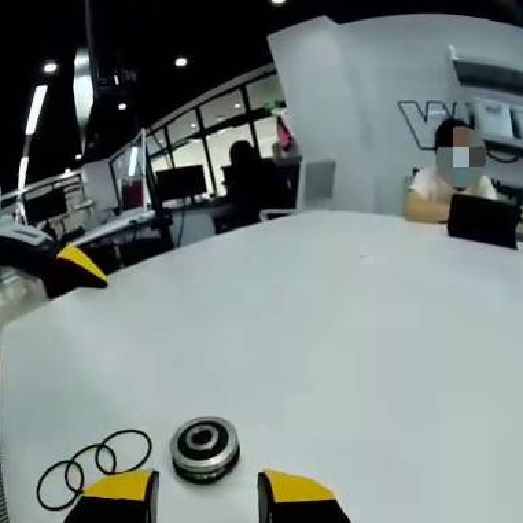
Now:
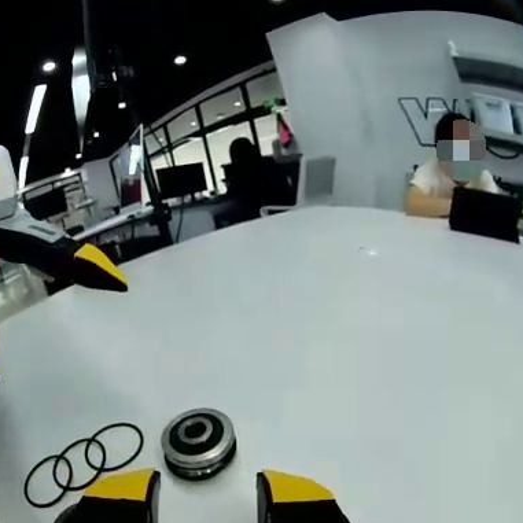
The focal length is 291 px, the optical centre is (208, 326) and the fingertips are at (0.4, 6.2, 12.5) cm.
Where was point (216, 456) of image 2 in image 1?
[221, 461]
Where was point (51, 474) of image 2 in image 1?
[63, 478]
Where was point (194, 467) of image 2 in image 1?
[200, 471]
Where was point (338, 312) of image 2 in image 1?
[337, 320]
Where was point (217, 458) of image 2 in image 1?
[222, 464]
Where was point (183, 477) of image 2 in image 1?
[190, 480]
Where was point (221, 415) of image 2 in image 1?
[226, 422]
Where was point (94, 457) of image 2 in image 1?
[104, 462]
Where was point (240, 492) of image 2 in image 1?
[244, 495]
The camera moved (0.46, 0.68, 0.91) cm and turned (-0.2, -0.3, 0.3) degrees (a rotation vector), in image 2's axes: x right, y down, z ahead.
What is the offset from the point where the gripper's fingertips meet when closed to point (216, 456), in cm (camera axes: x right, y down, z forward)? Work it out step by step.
Same point in image 1: (221, 461)
Lens distortion: too large to triangulate
Estimated depth ≈ 14.0 cm
Right of the camera ≈ 0.4 cm
Down from the camera ≈ 6.7 cm
Offset = (right, down, depth) - fingertips = (0.4, 6.7, 14.0) - (0.4, 6.2, 12.5) = (0.0, 0.5, 1.5) cm
Would the fingertips close on that exact spot? maybe
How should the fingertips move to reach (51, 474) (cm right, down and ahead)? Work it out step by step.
Same point in image 1: (63, 478)
Lens distortion: too large to triangulate
Estimated depth ≈ 15.9 cm
Right of the camera ≈ -10.7 cm
Down from the camera ≈ 10.1 cm
Offset = (right, down, depth) - fingertips = (-10.7, 10.1, 15.9) - (0.4, 6.2, 12.5) = (-11.1, 3.9, 3.4) cm
Would the fingertips close on that exact spot? no
